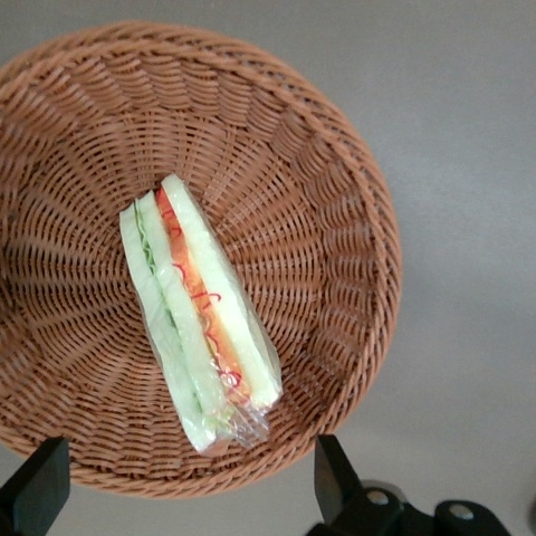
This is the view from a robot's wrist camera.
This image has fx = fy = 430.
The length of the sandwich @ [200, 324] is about 6in.
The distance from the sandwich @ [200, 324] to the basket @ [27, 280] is 6in.
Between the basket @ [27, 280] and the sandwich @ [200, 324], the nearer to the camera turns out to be the sandwich.
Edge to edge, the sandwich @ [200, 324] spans 2in.
